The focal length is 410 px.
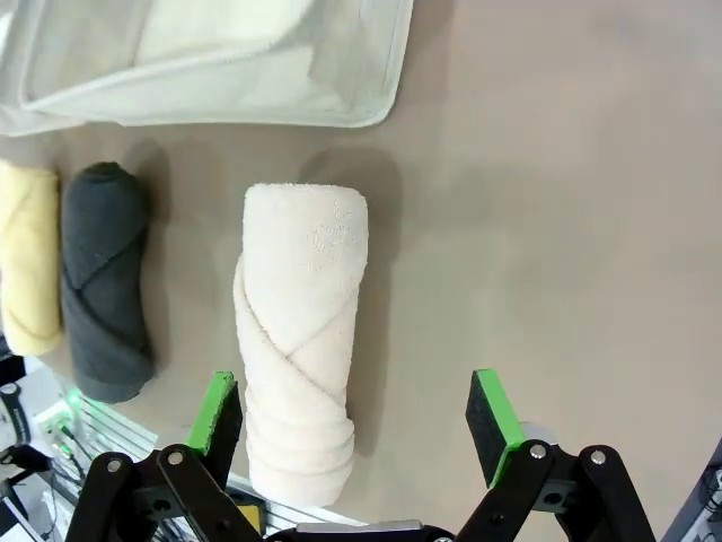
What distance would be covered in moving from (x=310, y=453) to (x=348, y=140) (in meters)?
0.21

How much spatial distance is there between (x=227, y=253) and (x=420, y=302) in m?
0.15

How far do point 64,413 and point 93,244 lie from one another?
1.993 feet

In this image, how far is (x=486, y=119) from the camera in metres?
0.24

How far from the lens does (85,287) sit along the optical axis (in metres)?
0.28

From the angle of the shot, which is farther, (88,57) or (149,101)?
(88,57)

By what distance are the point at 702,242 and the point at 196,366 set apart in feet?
1.36

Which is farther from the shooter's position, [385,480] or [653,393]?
[385,480]

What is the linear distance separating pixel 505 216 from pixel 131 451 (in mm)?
735

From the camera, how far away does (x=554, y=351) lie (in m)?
0.25

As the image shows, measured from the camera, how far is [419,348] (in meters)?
0.28

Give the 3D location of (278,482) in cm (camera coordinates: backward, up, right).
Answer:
(-24.9, -13.8, -5.7)

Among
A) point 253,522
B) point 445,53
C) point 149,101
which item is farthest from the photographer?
point 253,522

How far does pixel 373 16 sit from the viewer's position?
0.23 metres

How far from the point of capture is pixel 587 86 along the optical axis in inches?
8.44

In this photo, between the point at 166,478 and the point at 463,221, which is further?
the point at 463,221

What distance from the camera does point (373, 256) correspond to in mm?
276

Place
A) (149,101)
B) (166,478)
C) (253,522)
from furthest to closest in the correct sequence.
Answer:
(253,522) → (149,101) → (166,478)

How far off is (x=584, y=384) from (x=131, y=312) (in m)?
0.36

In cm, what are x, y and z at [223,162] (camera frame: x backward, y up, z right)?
(-30.1, 9.2, -10.9)

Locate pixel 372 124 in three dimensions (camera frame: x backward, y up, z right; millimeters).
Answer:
(-261, 103, 7)

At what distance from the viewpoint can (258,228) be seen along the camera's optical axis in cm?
22.0

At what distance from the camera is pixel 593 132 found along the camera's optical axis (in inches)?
8.62
